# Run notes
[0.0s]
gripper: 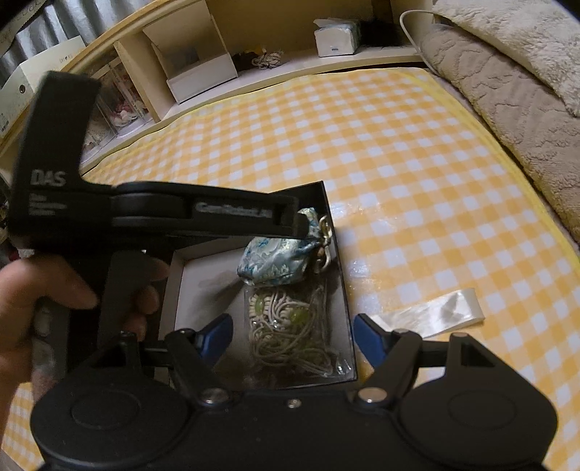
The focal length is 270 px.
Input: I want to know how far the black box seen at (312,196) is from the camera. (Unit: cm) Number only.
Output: 25.4
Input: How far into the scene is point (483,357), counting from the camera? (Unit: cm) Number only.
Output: 6.7
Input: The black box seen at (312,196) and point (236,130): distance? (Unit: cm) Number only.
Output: 29.2
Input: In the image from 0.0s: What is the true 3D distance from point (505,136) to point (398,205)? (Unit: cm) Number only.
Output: 21.5
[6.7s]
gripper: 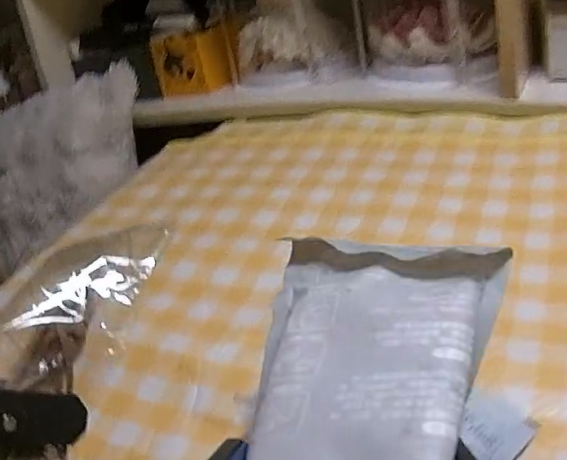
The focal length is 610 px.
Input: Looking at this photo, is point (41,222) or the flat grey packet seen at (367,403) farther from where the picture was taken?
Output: point (41,222)
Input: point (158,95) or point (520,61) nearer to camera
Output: point (520,61)
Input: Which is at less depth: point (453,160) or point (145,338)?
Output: point (145,338)
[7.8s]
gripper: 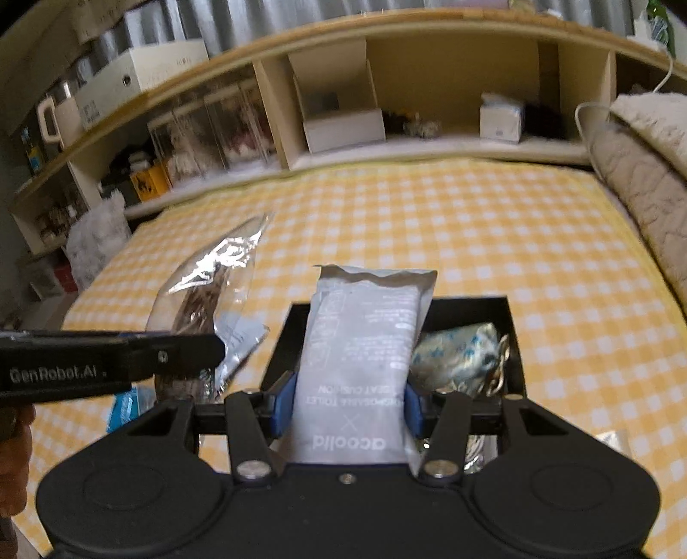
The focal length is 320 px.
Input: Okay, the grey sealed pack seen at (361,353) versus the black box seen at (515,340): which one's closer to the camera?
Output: grey sealed pack
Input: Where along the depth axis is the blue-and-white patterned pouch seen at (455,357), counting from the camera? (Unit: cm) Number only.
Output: 22.7
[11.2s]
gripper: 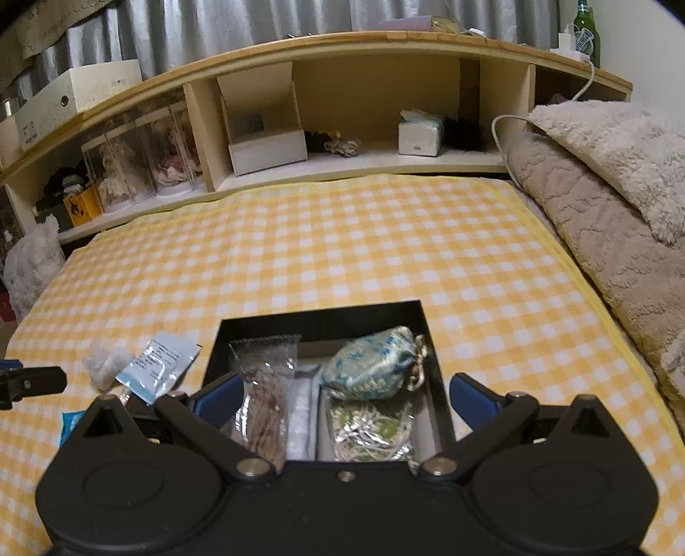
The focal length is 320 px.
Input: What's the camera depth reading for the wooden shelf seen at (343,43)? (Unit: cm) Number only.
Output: 44.0
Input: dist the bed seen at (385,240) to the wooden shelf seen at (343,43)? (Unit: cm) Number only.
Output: 37.9
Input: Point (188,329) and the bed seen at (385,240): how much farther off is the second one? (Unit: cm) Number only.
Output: 9.5
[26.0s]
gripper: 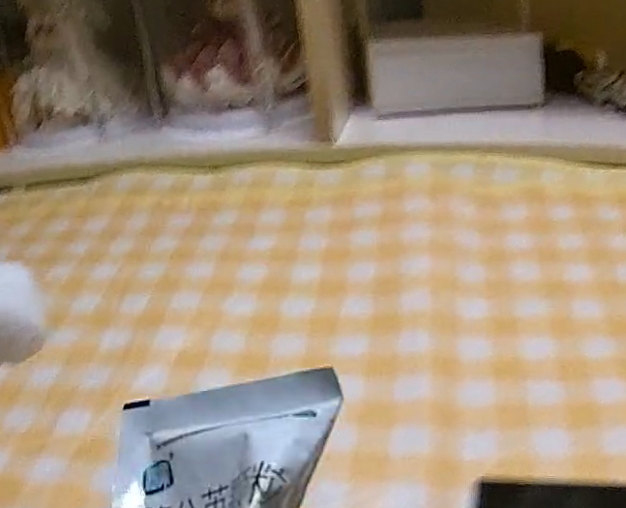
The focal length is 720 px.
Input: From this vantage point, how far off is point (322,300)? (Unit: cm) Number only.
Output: 49.2
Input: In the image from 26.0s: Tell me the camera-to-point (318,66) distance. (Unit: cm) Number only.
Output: 63.0
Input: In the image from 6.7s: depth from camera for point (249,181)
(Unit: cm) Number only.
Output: 61.8
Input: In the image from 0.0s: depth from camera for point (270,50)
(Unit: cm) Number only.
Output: 62.8
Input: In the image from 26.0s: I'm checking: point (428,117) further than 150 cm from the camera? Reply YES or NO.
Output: NO
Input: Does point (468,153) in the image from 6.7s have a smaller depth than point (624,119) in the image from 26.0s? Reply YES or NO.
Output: YES
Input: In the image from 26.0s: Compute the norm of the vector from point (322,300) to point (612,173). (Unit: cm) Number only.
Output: 30.0
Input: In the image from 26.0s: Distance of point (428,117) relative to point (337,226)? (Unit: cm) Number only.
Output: 20.1
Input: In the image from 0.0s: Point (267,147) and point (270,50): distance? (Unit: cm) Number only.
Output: 48.5
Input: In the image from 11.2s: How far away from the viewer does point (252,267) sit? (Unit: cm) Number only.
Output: 45.4
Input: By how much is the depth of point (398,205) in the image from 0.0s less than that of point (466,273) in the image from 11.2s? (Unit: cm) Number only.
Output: 12.1
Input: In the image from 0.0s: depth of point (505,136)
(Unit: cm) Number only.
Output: 27.2
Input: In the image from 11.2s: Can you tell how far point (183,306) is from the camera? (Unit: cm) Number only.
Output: 40.6
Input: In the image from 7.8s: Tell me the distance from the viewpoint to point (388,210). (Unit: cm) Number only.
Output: 48.5
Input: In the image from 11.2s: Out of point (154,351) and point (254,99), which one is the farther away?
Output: point (254,99)
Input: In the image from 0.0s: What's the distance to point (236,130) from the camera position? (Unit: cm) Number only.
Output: 45.5
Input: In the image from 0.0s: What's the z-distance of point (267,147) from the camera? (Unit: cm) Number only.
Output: 40.0
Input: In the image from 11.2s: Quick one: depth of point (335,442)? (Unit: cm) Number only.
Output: 23.8
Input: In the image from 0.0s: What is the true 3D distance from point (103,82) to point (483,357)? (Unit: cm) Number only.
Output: 91.5
